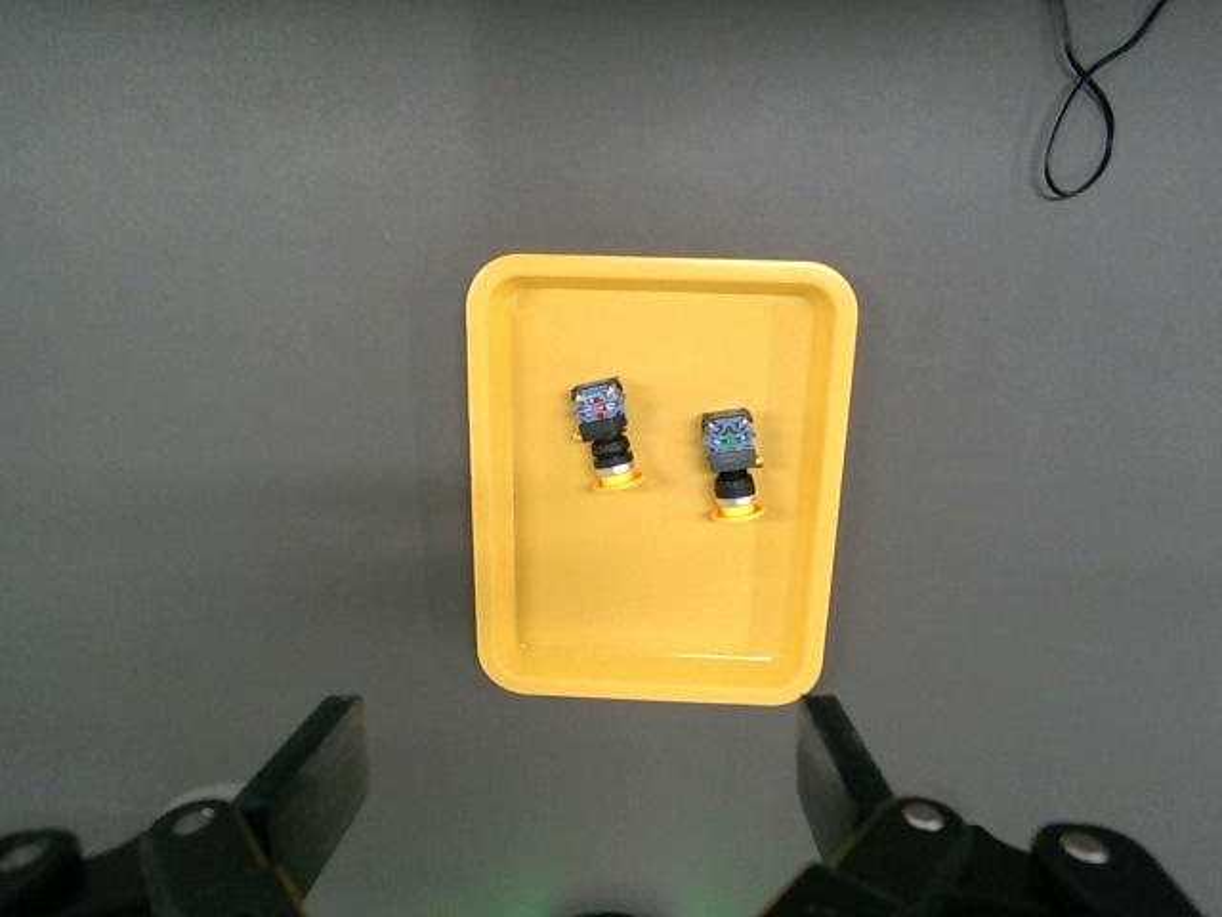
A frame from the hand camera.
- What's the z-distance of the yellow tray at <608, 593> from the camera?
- around 0.58 m
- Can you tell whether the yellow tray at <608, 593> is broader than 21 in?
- no
